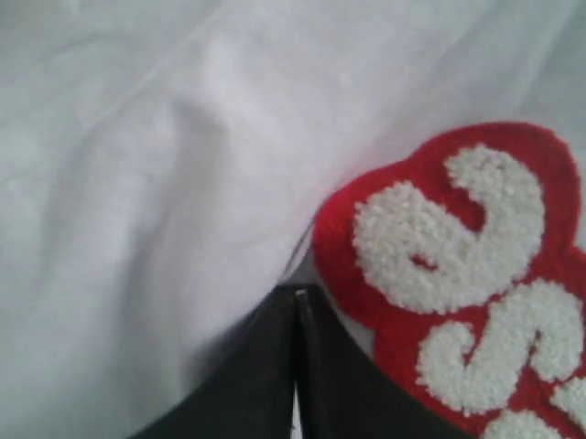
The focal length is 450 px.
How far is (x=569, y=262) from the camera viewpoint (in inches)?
4.63

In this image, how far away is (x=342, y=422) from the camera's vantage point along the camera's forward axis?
0.06 meters

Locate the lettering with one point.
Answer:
[459,238]

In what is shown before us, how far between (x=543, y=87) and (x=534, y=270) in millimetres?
48

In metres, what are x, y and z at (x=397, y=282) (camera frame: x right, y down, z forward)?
(0.028, 0.022, 0.118)

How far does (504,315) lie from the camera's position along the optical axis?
11.8 cm

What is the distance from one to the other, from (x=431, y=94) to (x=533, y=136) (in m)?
0.03

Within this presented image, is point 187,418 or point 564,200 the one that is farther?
point 564,200

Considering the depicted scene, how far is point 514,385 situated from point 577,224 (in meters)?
0.04

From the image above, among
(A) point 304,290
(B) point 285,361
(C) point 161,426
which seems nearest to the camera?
(C) point 161,426

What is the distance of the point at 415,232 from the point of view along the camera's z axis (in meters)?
0.12

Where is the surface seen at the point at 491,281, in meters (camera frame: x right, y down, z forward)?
(0.052, 0.021, 0.118)

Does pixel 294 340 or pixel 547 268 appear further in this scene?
pixel 547 268

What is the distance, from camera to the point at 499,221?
0.12 metres

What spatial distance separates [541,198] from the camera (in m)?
0.12

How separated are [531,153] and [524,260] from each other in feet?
0.09

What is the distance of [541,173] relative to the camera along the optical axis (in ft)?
0.39

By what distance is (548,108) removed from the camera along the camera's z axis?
0.395 feet
